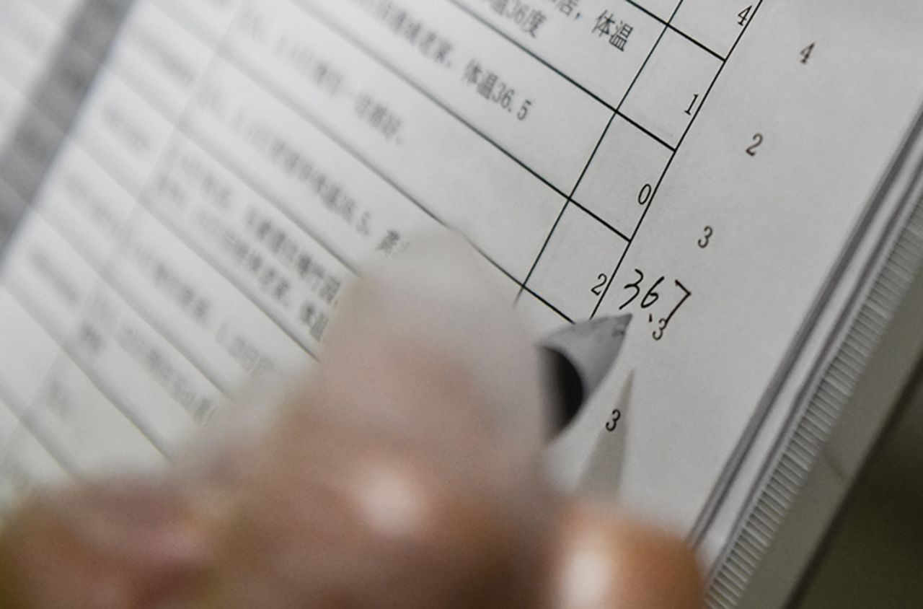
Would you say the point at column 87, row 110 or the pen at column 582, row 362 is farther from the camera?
Farther: the point at column 87, row 110
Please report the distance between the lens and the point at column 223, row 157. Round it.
Around 16 cm.
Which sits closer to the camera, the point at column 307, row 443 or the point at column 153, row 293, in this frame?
The point at column 307, row 443 is nearer the lens.
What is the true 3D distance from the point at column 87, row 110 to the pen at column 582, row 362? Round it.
Just about 9 cm.
